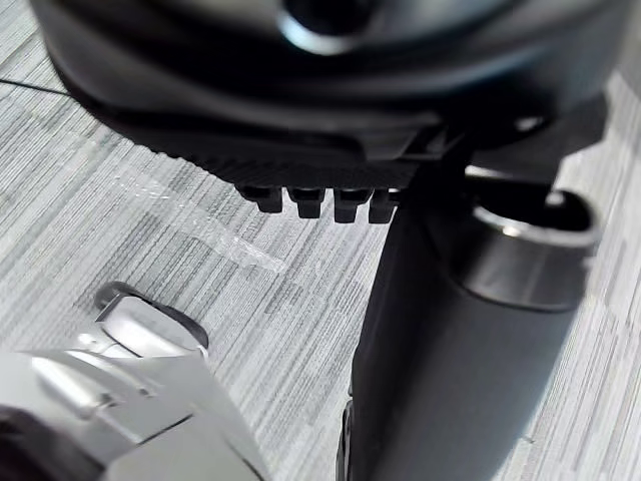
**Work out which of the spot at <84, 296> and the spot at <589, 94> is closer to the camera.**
The spot at <589, 94>

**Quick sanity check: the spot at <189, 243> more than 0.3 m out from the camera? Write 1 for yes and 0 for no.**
1

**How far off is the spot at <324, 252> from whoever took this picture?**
0.632 m

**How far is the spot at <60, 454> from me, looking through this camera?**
0.117 m

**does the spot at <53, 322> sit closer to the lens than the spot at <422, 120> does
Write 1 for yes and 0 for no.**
0

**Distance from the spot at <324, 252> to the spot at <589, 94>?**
0.592 m

